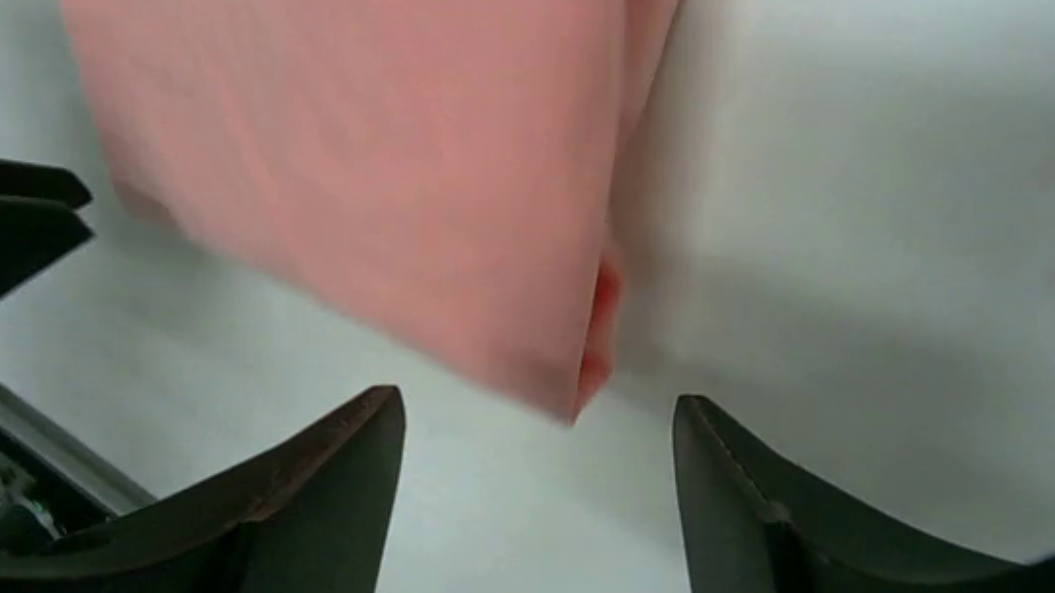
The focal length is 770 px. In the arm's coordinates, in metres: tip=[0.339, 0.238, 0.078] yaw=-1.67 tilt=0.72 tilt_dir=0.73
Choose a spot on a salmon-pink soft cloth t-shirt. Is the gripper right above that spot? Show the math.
Salmon-pink soft cloth t-shirt: at (470, 67)
Going straight down, the gripper lands at: (676, 310)
Error right in the picture ≈ -0.038 m
Error up in the picture ≈ 0.060 m
Picture right, in the arm's axes = (cos(yaw), sin(yaw)) = (cos(-1.67), sin(-1.67)) = (-0.099, -0.995)
Picture up, in the arm's axes = (-sin(yaw), cos(yaw)) = (0.995, -0.099)
Move = error right × picture right + error up × picture up = -0.038 × (-0.099, -0.995) + 0.060 × (0.995, -0.099) = (0.063, 0.032) m
New position = tip + move = (0.339, 0.238) + (0.063, 0.032) = (0.402, 0.270) m
Distance to move = √(0.063² + 0.032²) = 0.071 m
Lined up (within 0.02 m)? 0.071 ≥ 0.02, so no
